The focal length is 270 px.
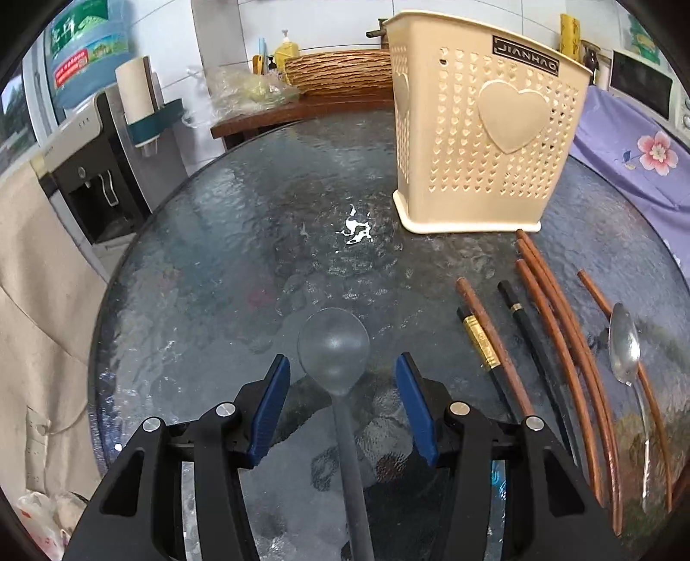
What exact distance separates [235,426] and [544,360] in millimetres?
155

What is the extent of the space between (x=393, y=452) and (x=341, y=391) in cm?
4.1

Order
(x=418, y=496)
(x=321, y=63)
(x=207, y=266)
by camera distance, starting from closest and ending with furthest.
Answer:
(x=418, y=496), (x=207, y=266), (x=321, y=63)

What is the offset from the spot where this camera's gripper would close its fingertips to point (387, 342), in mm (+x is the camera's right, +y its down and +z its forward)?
(23, -7, 8)

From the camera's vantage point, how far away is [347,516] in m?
0.084

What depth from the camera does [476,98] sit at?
0.107 meters

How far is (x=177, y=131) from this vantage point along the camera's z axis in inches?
23.56

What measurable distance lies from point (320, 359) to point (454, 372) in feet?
0.233

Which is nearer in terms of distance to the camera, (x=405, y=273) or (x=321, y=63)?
(x=405, y=273)

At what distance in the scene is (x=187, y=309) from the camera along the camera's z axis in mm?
165

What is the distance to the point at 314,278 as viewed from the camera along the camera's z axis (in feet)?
0.565

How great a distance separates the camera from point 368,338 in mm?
142

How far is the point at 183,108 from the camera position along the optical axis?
1.665 feet

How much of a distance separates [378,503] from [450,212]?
188mm

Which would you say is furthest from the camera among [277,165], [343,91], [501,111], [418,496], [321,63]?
[343,91]

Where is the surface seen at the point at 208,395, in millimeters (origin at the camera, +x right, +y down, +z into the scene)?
(-75, 58, 125)

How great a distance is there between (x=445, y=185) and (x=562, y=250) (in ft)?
0.425

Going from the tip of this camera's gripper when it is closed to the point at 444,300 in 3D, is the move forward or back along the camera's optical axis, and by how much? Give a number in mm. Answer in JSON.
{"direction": "forward", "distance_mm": 22}

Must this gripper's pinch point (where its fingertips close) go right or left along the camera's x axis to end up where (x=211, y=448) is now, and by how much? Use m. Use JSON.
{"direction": "left", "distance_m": 0.037}

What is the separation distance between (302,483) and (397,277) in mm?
130

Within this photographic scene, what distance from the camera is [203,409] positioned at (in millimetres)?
120

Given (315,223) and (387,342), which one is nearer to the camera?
(387,342)

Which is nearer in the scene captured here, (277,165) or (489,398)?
(489,398)

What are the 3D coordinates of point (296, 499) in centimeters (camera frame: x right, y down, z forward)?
(-2.2, 9.4, 9.1)

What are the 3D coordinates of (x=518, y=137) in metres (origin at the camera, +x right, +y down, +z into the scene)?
(0.112, -0.099, 0.123)

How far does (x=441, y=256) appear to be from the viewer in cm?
17.6

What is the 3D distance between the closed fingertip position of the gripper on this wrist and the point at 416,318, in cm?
4.8
